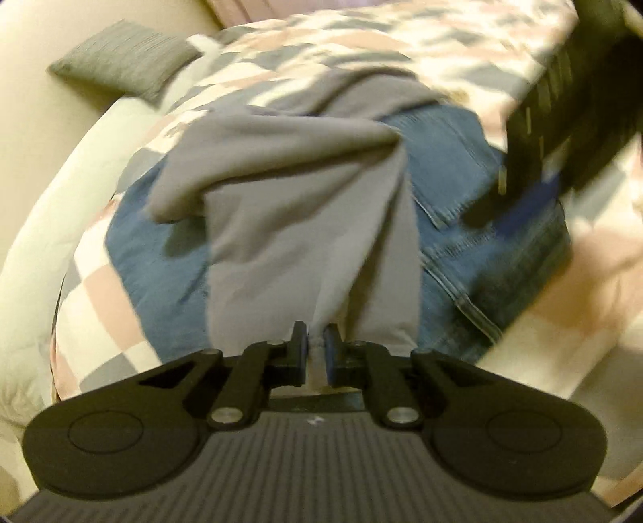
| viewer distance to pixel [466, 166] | 0.27 m |
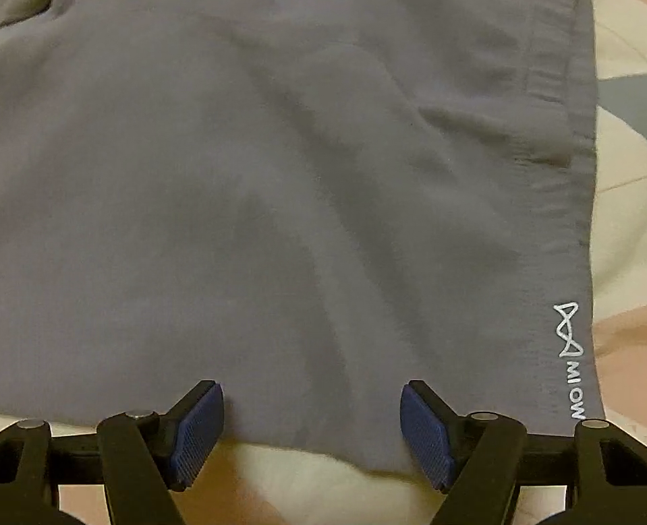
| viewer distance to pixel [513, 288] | 0.19 m |
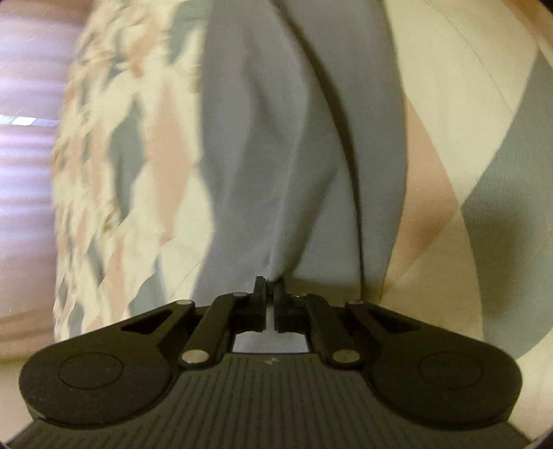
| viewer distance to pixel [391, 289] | 0.14 m |
